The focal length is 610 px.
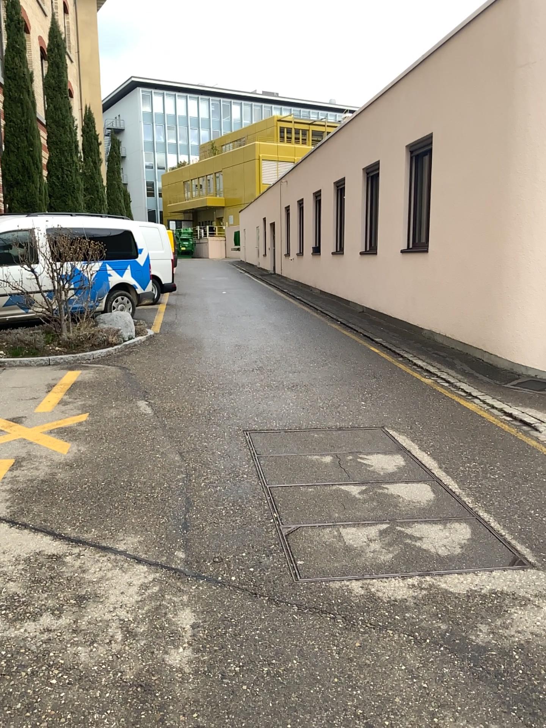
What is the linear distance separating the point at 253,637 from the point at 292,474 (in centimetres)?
175

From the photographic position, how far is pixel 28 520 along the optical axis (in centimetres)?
331

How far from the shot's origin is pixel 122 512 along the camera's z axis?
3455 mm

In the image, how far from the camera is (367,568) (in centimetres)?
293

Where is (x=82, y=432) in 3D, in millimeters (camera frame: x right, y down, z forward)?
(-1491, 600, 4770)

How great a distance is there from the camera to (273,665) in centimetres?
222

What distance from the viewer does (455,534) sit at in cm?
329

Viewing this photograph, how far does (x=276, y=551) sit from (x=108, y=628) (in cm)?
95

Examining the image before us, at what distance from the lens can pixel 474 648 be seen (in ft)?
7.75

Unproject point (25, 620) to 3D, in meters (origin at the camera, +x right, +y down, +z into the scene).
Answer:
(-0.99, 1.06, 2.44)

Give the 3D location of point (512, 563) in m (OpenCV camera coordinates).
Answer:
(1.19, 1.03, 3.01)

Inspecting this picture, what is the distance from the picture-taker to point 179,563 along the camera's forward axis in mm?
2924

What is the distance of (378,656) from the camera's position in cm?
230

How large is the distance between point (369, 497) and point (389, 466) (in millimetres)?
556

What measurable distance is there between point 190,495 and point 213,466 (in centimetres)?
48

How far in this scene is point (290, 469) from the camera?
165 inches

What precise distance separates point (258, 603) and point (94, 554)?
0.89 metres
